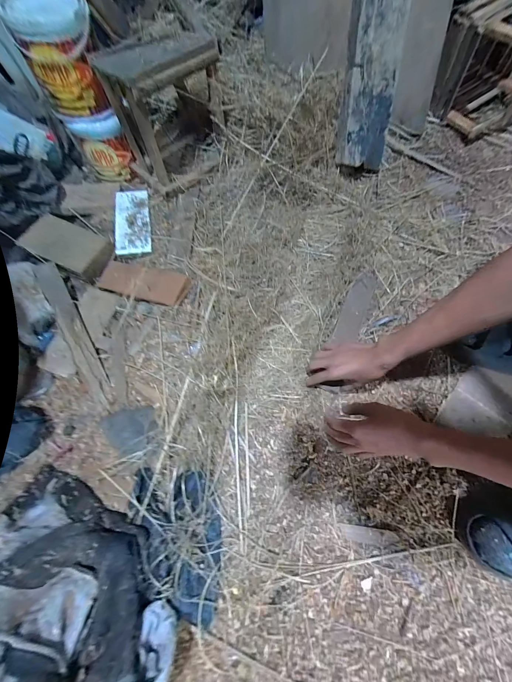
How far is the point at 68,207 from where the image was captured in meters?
0.778

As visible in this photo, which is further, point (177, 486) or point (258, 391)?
point (258, 391)

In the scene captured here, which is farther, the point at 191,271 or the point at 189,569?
the point at 191,271

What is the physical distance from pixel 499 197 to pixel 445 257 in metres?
0.251

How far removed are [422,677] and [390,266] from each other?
2.436 ft

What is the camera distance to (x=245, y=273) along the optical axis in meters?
0.704

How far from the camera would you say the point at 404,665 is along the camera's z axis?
15.54 inches

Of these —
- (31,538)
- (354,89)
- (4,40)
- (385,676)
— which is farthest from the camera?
(4,40)

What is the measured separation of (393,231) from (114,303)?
2.484ft

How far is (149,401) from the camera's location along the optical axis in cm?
59.1

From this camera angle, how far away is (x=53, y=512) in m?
0.479

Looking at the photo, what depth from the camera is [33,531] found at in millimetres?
457

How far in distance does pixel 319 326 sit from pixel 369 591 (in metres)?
0.475

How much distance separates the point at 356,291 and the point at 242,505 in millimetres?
521

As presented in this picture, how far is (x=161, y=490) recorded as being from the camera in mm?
493

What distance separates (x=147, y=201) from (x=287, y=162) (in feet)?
1.359

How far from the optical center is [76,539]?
16.05 inches

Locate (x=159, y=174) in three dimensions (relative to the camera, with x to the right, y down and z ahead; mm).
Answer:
(-271, -467, 760)

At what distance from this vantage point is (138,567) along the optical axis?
413 millimetres

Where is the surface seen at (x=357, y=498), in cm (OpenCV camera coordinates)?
(18.2, 28.3, 48.6)

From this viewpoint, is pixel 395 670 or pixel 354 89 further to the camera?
pixel 354 89

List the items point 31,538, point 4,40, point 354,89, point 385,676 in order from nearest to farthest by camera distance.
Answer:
point 385,676 < point 31,538 < point 354,89 < point 4,40

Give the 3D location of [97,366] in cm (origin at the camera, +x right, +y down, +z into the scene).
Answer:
(-36.1, 5.8, 61.9)
